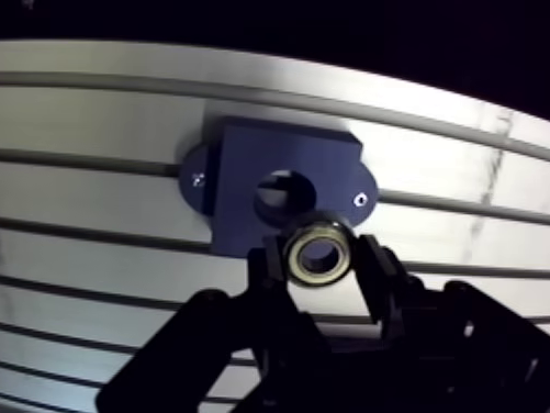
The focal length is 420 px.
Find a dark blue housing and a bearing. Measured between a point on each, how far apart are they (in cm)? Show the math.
Dark blue housing: at (245, 165), depth ≈ 22.1 cm
Bearing: at (318, 253), depth ≈ 18.2 cm
Gap in the image plane ≈ 5.3 cm
Depth gap = 22.1 − 18.2 = 3.9 cm
Straight-line distance = √(gap in the image plane² + depth gap²) = √(5.3² + 3.9²) = 6.6 cm
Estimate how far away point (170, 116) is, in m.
0.23
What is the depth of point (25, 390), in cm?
33.2
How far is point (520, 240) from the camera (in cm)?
27.6
